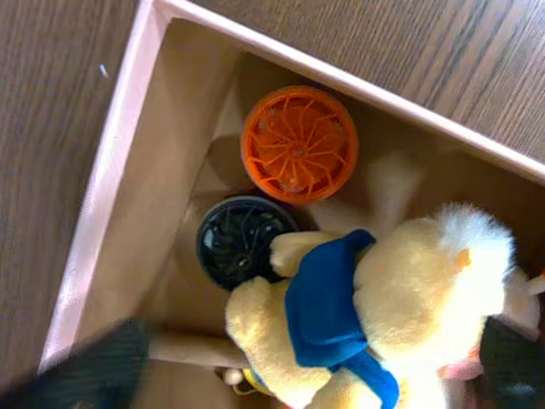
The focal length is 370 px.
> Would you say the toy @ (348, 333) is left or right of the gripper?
right
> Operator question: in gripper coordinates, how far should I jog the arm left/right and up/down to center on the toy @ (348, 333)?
1 cm right, 2 cm down
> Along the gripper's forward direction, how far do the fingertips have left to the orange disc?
approximately 9 cm
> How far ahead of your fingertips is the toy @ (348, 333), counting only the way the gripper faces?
approximately 2 cm
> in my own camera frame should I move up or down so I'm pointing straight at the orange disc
up
